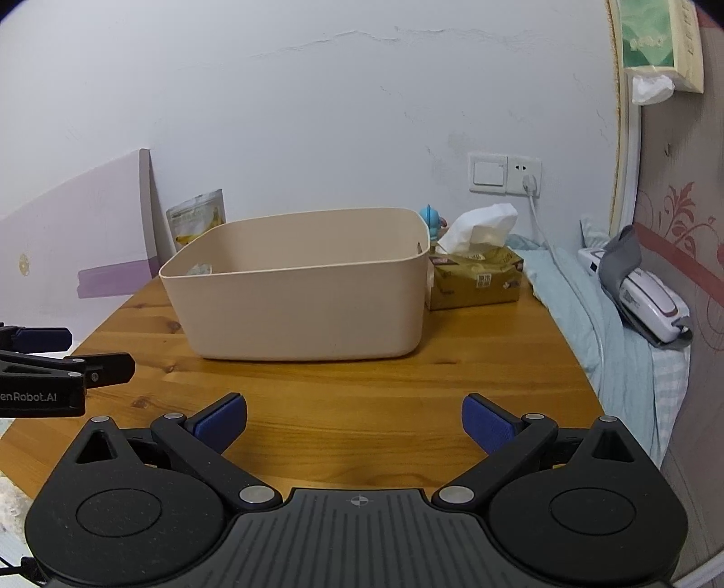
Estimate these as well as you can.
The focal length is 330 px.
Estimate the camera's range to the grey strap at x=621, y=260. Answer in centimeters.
45.4 centimetres
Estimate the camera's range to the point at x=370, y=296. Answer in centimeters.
30.5 centimetres
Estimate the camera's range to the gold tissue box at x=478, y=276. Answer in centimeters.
40.9 centimetres
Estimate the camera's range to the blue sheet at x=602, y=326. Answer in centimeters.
39.8 centimetres
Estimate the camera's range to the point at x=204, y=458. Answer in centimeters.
6.8 centimetres
